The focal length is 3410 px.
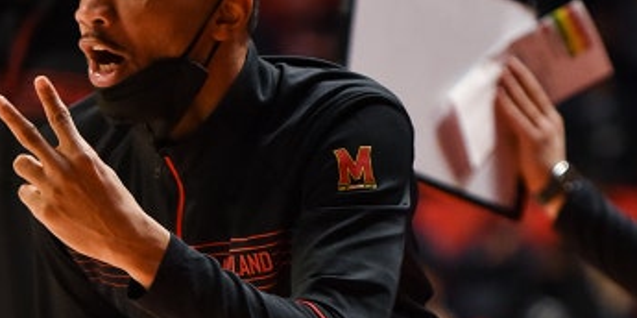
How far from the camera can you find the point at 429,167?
21.5ft

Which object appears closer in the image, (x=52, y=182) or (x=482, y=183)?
(x=52, y=182)

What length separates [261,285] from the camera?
4.94 meters

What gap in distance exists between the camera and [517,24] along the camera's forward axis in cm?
697

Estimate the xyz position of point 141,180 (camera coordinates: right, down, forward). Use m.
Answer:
(-0.27, 0.03, 5.24)

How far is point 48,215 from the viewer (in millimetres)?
4293

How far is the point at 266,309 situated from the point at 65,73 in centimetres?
291

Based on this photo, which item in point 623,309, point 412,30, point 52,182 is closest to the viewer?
point 52,182

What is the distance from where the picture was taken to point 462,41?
677cm

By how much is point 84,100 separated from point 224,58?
635mm

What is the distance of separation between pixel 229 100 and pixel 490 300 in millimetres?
13034

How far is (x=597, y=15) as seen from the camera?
76.7ft

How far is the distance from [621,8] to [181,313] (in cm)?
1929

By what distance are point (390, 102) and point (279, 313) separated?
2.49ft

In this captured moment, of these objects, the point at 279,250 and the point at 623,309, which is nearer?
the point at 279,250

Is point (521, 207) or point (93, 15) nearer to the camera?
point (93, 15)

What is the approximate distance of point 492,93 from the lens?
6.76 m

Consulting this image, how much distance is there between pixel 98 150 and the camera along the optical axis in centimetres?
536

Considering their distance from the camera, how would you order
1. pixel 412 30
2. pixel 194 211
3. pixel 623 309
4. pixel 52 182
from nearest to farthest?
pixel 52 182 → pixel 194 211 → pixel 412 30 → pixel 623 309

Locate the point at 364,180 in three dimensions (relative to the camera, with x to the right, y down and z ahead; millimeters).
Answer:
(65, 30, 4825)

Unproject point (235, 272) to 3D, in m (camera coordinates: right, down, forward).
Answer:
(-0.12, 0.16, 4.94)

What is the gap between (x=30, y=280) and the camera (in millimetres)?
7219

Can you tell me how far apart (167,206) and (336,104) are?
334 mm
